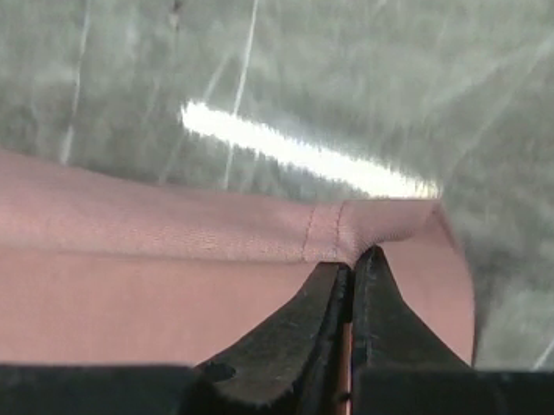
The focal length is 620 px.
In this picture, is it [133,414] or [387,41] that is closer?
[133,414]

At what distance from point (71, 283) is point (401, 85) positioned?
19.5 cm

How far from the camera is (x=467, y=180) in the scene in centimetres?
25.8

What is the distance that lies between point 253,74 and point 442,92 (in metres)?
0.094

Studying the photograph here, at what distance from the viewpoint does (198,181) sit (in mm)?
314

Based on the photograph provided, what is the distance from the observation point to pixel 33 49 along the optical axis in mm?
360

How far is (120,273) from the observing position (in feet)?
1.064

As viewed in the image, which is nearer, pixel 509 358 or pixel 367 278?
pixel 367 278

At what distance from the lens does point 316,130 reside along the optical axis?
0.289 meters

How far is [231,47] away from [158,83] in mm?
44

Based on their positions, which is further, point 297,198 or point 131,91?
point 131,91

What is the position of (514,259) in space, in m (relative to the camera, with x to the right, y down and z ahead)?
(0.100, 0.022, 0.249)

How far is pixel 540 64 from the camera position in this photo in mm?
246

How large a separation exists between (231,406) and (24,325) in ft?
1.087

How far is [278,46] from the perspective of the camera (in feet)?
0.977

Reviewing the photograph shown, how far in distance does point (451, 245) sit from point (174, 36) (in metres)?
0.176

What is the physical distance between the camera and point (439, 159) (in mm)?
264

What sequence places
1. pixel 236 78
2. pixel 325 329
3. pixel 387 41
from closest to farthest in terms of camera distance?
pixel 325 329 < pixel 387 41 < pixel 236 78

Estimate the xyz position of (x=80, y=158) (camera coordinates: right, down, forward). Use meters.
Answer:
(-0.102, -0.026, 0.345)

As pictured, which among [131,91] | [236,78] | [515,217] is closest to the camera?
[515,217]

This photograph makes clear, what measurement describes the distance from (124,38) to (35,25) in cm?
6.0

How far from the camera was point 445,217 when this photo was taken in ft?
0.852

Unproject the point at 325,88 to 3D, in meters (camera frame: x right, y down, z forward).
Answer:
(0.023, -0.056, 0.287)
